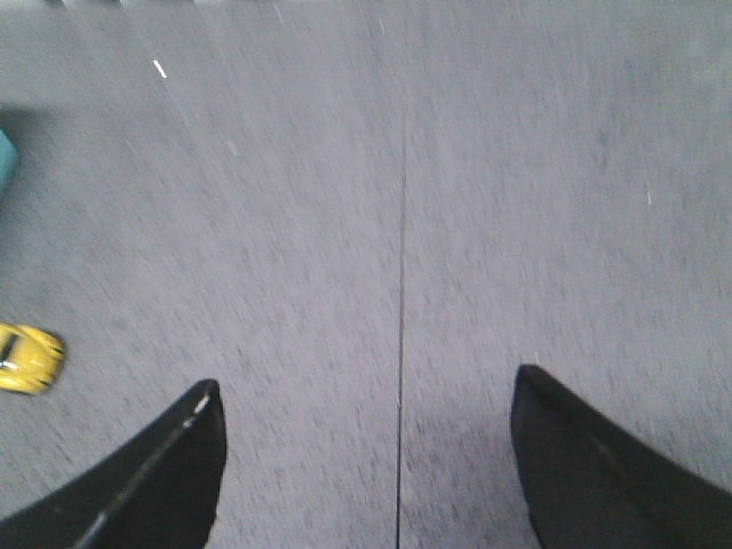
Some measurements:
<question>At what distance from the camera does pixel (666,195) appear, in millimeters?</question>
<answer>452 mm</answer>
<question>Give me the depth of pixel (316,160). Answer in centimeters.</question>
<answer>50 cm</answer>
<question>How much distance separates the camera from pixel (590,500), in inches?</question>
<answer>3 in</answer>
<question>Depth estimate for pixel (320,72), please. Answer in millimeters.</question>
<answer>548 mm</answer>
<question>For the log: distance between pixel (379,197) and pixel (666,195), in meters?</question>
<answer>0.23 m</answer>
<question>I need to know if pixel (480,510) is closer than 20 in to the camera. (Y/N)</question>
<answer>Y</answer>
